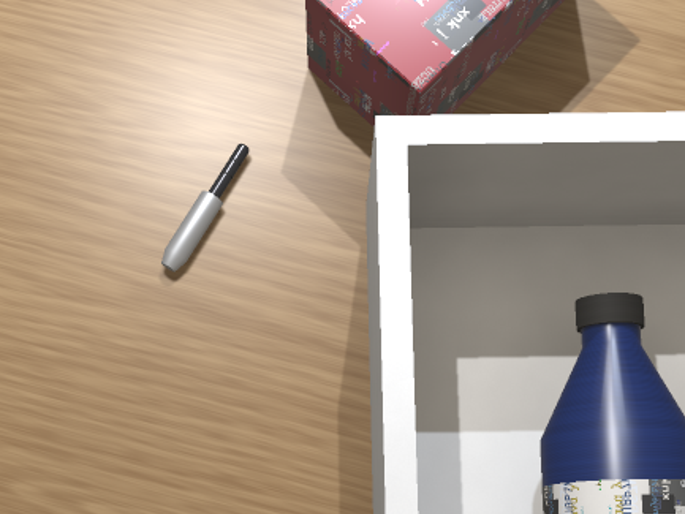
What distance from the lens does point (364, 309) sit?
601 mm

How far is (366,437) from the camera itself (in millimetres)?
585

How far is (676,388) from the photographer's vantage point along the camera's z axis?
59.0 cm

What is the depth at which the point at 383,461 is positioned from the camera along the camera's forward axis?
0.468 metres

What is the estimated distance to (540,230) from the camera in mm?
609

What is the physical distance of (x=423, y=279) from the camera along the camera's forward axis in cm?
60.2

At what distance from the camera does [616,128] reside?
49.8cm

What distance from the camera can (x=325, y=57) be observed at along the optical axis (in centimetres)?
59.9
